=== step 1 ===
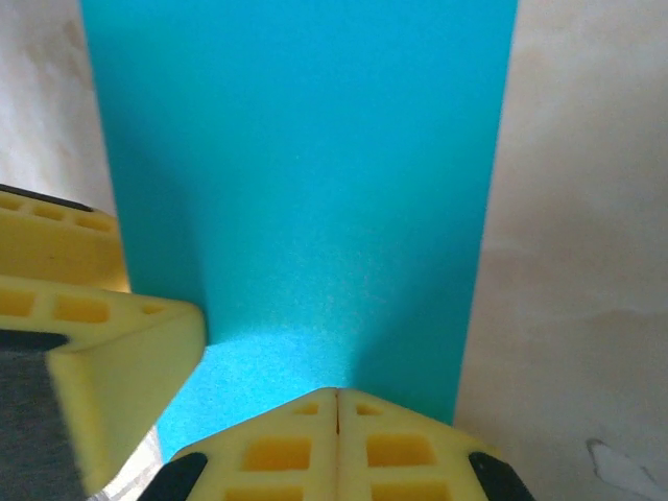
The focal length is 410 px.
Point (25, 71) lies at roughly 158 mm from the camera.
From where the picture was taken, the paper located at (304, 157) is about 80 mm away.
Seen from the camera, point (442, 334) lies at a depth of 77 mm.
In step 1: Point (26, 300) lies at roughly 80 mm from the camera.
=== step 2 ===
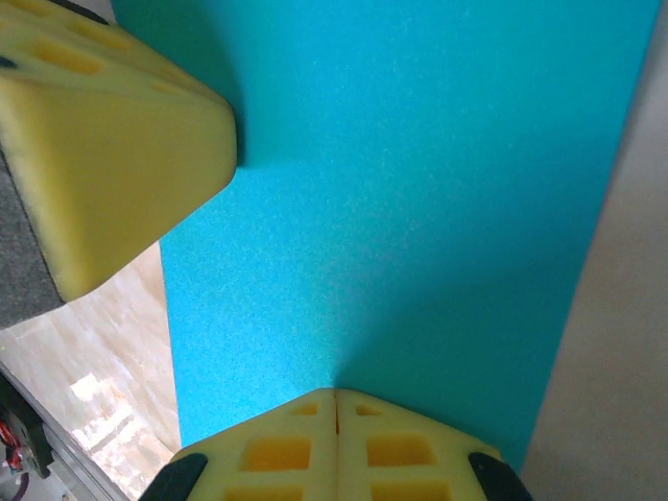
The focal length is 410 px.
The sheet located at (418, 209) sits 65 mm from the camera.
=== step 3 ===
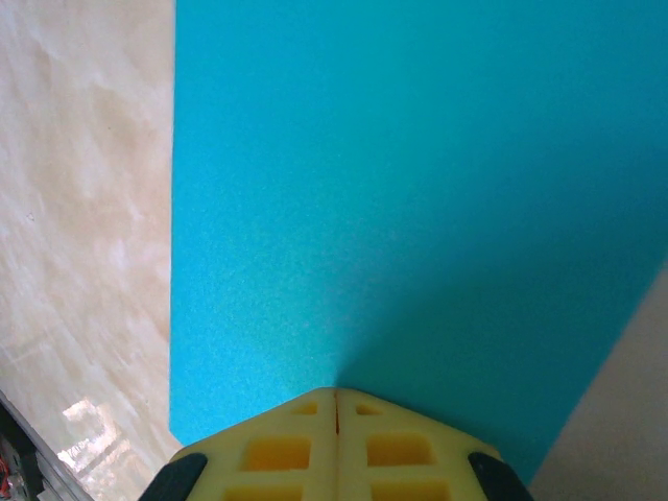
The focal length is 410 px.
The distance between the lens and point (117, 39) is 103 mm.
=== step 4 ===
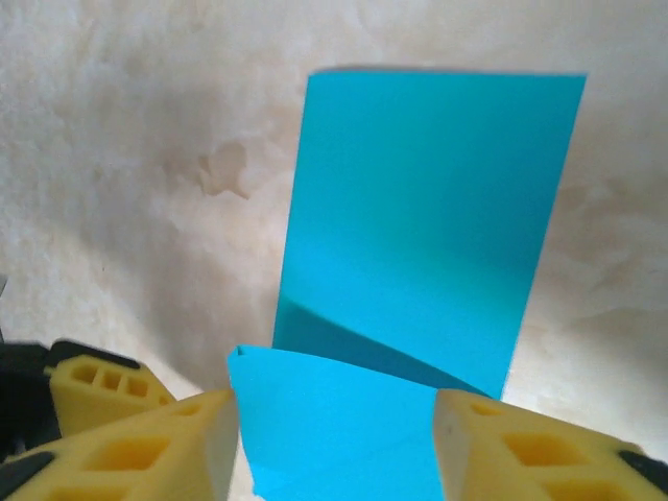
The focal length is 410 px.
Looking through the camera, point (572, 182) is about 110 mm away.
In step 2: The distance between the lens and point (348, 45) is 62 mm.
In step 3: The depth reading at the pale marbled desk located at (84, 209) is 142 mm.
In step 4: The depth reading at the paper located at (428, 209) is 137 mm.
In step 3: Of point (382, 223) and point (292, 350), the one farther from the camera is point (292, 350).
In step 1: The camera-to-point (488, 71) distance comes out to 59 mm.
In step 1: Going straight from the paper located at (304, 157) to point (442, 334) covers 43 mm.
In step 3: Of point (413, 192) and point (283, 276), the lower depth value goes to point (413, 192).
